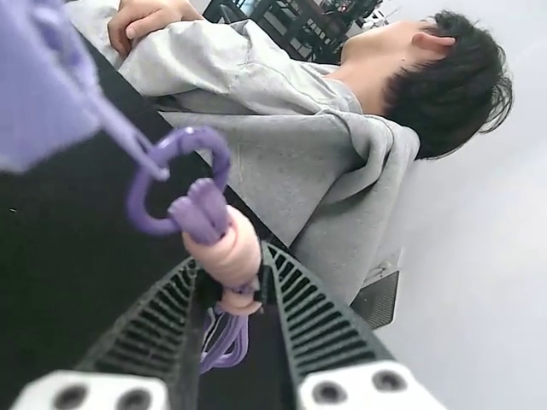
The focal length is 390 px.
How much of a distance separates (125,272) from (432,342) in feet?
2.445

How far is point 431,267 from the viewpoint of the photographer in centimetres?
101.4

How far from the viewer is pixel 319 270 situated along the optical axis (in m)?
0.423

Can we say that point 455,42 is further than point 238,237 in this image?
Yes

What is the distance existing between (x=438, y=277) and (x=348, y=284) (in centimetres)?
64.6

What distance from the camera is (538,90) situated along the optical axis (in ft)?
4.062

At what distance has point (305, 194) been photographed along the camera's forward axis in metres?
0.420

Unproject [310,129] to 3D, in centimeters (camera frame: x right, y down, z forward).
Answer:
(4.3, -7.3, 39.5)

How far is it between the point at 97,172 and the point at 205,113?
0.491 ft

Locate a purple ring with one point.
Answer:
(175, 179)

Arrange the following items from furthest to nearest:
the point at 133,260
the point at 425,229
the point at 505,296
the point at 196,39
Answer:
the point at 425,229 → the point at 505,296 → the point at 196,39 → the point at 133,260

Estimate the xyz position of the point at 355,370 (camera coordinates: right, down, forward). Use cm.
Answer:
(1.7, 3.4, 7.8)

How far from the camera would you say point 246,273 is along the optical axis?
4.50 inches

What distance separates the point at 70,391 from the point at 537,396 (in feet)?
2.391

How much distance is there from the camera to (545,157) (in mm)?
1015

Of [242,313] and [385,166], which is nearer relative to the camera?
[242,313]

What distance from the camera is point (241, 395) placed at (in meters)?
0.288

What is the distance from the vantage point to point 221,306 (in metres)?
0.122
